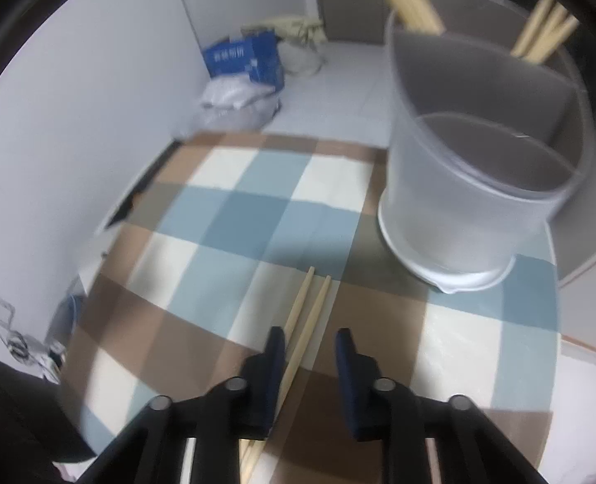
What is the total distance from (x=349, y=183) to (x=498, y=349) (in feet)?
0.572

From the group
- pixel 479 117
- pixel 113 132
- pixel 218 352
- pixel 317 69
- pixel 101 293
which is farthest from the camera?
pixel 317 69

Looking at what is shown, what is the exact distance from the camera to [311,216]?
198mm

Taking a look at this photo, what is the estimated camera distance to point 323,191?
0.210 metres

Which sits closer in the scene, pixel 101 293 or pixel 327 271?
pixel 327 271

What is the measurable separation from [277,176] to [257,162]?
35 mm

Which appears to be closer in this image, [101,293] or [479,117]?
[479,117]

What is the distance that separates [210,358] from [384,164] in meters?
0.212

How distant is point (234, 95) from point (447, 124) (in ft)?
3.505

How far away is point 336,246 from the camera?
0.180 metres

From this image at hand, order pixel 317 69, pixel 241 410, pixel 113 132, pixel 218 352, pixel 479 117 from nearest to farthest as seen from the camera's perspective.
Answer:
pixel 241 410, pixel 479 117, pixel 218 352, pixel 113 132, pixel 317 69

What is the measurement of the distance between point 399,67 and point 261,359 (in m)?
0.133

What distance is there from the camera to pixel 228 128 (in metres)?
0.851

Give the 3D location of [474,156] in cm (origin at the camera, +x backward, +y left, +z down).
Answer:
(-7.9, -6.8, -3.6)

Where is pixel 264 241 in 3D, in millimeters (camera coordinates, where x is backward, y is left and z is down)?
(-192, 25, -1)

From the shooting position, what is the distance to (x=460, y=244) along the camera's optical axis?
0.110 metres

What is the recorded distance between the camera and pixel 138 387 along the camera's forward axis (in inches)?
5.54

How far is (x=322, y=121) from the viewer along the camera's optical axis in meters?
0.959

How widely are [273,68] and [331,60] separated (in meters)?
0.624

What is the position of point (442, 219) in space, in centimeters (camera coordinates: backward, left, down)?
(-10.6, -6.8, -1.2)

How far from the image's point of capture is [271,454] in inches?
4.34

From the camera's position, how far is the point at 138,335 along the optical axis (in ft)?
0.537

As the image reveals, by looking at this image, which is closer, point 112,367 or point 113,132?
point 112,367
